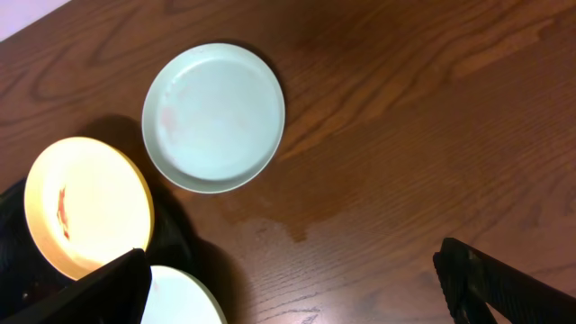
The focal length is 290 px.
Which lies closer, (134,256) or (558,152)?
(134,256)

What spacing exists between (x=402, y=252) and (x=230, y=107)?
0.872 ft

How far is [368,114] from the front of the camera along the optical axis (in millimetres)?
343

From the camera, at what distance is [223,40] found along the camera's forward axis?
1.251 ft

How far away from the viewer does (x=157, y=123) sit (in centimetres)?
38.0

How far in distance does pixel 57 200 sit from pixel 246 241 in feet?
0.863

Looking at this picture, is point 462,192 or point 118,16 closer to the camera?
point 462,192

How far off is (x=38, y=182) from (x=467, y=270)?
0.480 meters

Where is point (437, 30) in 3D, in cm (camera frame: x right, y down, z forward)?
(17.7, -15.2, 33.6)

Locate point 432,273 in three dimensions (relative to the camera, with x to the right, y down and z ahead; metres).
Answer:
(0.162, 0.124, 0.319)

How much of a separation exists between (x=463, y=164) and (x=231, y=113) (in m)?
0.276

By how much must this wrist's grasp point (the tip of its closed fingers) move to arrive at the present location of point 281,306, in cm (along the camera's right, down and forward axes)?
(-0.5, 13.8, 24.9)

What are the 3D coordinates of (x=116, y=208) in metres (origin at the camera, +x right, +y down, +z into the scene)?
(-0.218, 0.062, 0.375)

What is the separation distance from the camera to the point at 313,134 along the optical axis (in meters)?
0.352

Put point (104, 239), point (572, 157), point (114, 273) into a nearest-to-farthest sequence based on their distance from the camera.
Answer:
point (114, 273) → point (572, 157) → point (104, 239)

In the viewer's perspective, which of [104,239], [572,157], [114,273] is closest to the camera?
[114,273]

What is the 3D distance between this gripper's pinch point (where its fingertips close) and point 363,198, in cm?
25.9

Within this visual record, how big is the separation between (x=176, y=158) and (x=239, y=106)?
0.346 ft

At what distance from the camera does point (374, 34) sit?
0.348 meters

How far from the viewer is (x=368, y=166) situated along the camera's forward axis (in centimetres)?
33.9

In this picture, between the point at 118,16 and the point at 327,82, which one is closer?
the point at 327,82

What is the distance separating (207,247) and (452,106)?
13.17 inches

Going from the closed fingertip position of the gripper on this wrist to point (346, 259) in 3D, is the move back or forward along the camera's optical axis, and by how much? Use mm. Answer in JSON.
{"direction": "forward", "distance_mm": 241}

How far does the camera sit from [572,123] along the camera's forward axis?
1.006 feet

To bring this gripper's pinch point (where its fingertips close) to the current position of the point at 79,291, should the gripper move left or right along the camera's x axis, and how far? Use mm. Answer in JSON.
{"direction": "left", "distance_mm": 47}

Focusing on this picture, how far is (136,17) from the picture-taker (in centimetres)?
40.6

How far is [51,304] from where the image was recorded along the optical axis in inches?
2.41
